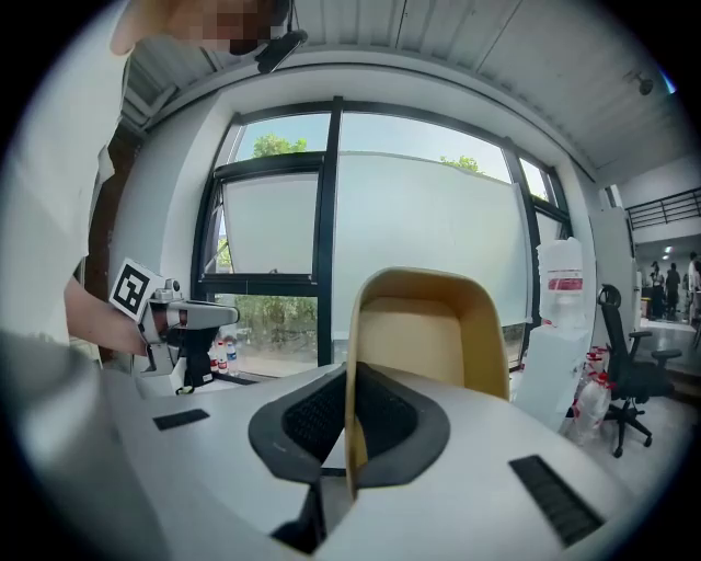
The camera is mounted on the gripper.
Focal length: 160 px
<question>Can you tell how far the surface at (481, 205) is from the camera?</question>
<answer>1032 mm</answer>
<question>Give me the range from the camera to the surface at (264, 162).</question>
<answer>901 mm</answer>
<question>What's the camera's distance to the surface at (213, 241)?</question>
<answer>1011 mm</answer>
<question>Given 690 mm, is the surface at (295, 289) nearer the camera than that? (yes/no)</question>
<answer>no</answer>
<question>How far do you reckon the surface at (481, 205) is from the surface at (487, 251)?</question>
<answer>368 mm</answer>
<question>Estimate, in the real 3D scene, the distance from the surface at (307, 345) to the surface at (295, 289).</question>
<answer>374 mm</answer>
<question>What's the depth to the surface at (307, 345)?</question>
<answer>983 mm</answer>
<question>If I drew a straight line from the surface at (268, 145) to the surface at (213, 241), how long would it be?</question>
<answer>857 mm</answer>
